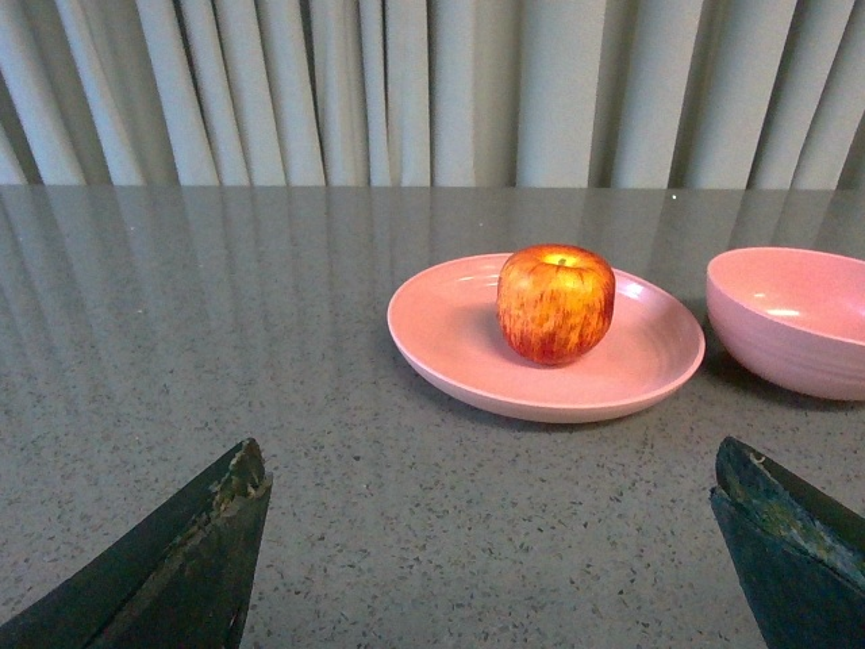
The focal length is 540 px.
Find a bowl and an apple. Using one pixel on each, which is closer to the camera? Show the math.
Bowl: pixel (785, 304), depth: about 37.3 cm
Apple: pixel (557, 287), depth: about 29.2 cm
Depths: 29.2 < 37.3
Closer: apple
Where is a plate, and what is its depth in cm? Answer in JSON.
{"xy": [442, 323], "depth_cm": 36.9}
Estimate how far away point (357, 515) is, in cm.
23.6
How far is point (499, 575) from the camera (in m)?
0.21
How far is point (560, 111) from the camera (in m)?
0.66
